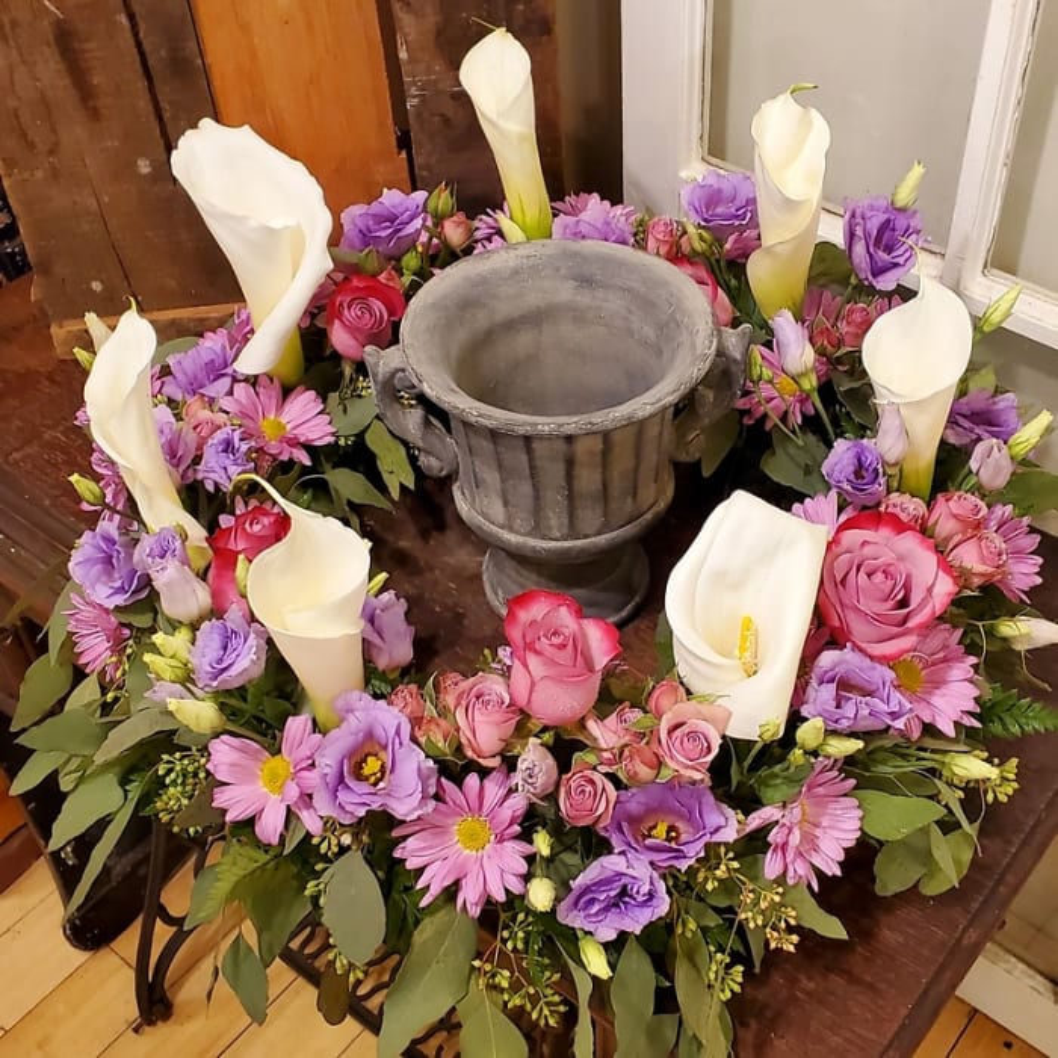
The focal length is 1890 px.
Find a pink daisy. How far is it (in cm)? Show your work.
Location: (469, 842)
Endpoints: (425, 904), (507, 774)
Span in the image = √((507 − 425)² + (904 − 774)²) = 154 px
Actual span ≈ 7.5 cm
Depth = focal length × actual span / span in the image = 1890 × 7.5 / 154 = 92.0 cm
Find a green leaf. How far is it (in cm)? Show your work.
Location: (105, 847)
Endpoints: (65, 918), (142, 779)
Span in the image = √((142 − 65)² + (918 − 779)²) = 159 px
Actual span ≈ 8.2 cm
Depth = focal length × actual span / span in the image = 1890 × 8.2 / 159 = 97.5 cm
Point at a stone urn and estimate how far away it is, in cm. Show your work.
Location: (558, 407)
Endpoints: (549, 241), (588, 612)
Span in the image = √((588 − 549)² + (612 − 241)²) = 373 px
Actual span ≈ 20.0 cm
Depth = focal length × actual span / span in the image = 1890 × 20.0 / 373 = 101.3 cm
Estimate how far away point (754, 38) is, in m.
1.154
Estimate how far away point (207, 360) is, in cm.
108.7
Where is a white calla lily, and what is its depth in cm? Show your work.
Location: (259, 233)
Endpoints: (225, 127), (301, 372)
Span in the image = √((301 − 225)² + (372 − 127)²) = 257 px
Actual span ≈ 14.0 cm
Depth = focal length × actual span / span in the image = 1890 × 14.0 / 257 = 103.0 cm
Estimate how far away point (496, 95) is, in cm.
107.8
